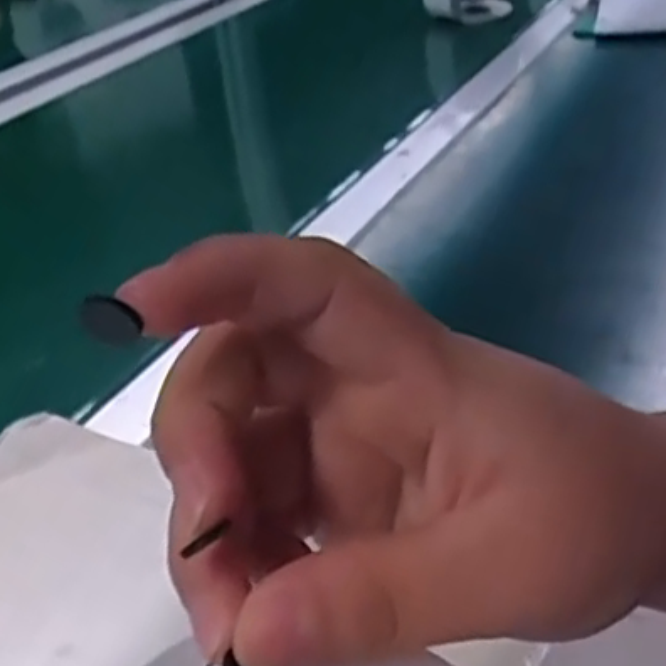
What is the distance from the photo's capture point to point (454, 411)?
17.5cm

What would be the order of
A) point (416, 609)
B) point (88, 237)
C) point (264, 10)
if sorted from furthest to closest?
point (88, 237), point (264, 10), point (416, 609)

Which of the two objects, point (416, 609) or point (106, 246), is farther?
point (106, 246)

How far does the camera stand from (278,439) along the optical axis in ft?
0.658

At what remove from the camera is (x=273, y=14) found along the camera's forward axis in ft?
4.294

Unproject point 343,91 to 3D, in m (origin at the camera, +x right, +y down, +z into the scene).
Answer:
(0.014, -0.323, 1.272)

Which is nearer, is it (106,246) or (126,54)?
(126,54)

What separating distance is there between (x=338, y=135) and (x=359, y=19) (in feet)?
0.521

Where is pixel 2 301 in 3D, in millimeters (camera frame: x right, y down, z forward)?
(-743, -71, 2204)

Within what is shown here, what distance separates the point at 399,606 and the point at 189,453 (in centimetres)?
4.6

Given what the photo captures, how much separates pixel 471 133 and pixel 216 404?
63.7cm

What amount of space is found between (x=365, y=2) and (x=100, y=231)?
107.7 cm

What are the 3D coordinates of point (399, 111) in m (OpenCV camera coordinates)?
(0.087, -0.289, 1.242)

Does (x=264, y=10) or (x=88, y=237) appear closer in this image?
(x=264, y=10)

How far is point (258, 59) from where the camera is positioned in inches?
52.36

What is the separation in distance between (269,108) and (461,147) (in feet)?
2.128

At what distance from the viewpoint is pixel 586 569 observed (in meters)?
0.178

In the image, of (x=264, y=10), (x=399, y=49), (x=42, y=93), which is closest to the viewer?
(x=42, y=93)

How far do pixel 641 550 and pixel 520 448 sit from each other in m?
0.034

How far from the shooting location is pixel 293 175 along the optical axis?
137.8 cm

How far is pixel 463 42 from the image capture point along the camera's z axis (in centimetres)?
114.0

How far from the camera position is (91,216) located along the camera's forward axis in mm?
2175

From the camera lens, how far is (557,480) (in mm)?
178
